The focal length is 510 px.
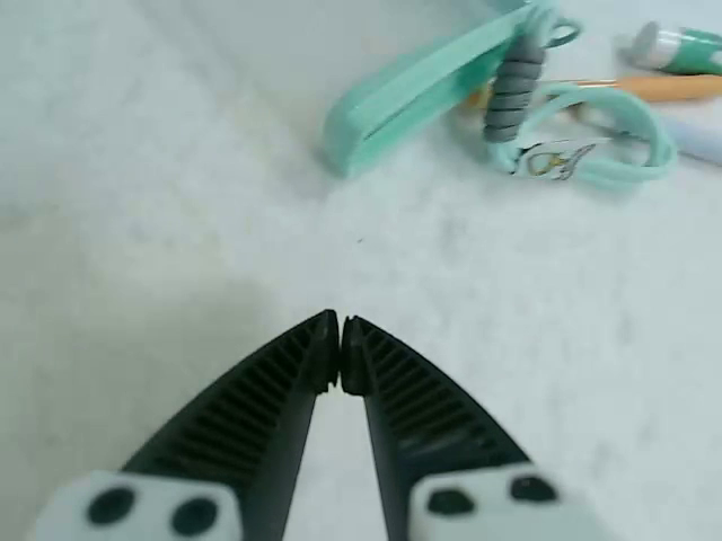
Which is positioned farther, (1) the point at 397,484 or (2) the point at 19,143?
(2) the point at 19,143

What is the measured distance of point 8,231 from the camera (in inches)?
7.24

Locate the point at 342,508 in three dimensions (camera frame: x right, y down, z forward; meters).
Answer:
(-0.009, 0.073, 0.157)

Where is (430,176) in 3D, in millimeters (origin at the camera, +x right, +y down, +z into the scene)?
(23, -38, 206)

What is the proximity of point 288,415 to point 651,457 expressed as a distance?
13.7cm

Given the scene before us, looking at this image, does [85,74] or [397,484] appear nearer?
[397,484]

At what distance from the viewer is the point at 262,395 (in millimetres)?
104

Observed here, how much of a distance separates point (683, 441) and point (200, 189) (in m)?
0.20

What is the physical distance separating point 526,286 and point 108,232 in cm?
15.7

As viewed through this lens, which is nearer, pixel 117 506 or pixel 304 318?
pixel 117 506

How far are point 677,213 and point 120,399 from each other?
0.22 meters

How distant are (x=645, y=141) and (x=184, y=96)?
191 mm

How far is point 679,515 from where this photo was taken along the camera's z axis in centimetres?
16.7

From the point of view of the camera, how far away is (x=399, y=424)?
96mm

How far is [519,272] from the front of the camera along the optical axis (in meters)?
0.20

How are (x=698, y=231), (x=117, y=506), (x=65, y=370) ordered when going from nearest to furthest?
1. (x=117, y=506)
2. (x=65, y=370)
3. (x=698, y=231)

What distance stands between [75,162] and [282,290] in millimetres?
99

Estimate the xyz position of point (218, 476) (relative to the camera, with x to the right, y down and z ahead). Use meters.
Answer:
(-0.026, 0.034, 0.084)

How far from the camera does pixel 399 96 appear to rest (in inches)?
6.46

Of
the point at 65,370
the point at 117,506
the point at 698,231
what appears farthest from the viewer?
the point at 698,231

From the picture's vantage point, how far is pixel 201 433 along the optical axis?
0.09 m

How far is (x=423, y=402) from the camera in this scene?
0.10 meters

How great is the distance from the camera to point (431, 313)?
18.5 cm
